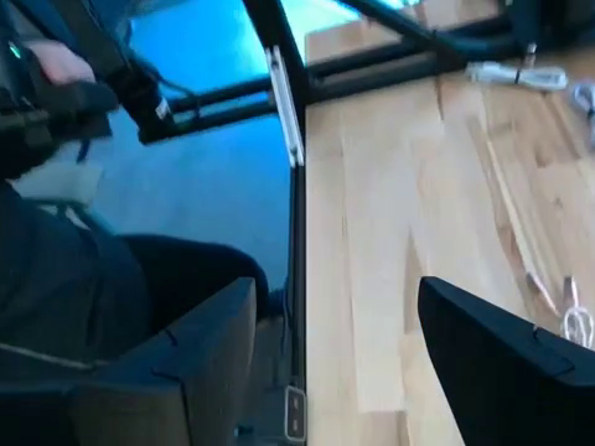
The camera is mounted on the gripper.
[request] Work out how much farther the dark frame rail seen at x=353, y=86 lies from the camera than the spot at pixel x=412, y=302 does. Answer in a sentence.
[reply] Along the optical axis, the dark frame rail seen at x=353, y=86 lies beyond the spot at pixel x=412, y=302 by 6.8 inches.
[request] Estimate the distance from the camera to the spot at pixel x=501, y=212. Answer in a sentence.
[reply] Relative to the camera, the spot at pixel x=501, y=212 sits at a depth of 17.0 inches.
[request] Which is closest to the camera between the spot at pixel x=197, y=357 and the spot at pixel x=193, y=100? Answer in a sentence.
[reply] Of the spot at pixel x=193, y=100 and the spot at pixel x=197, y=357, the one nearer the lens is the spot at pixel x=197, y=357.
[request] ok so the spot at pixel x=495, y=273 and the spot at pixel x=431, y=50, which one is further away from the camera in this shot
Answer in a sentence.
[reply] Given the spot at pixel x=495, y=273 and the spot at pixel x=431, y=50, the farther one from the lens is the spot at pixel x=431, y=50.
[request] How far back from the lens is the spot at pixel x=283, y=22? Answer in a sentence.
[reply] The estimated depth of the spot at pixel x=283, y=22 from the camera is 19.9 inches.
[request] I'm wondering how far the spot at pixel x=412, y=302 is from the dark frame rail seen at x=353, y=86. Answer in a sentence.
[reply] The distance from the dark frame rail seen at x=353, y=86 to the spot at pixel x=412, y=302 is 13.2 inches.
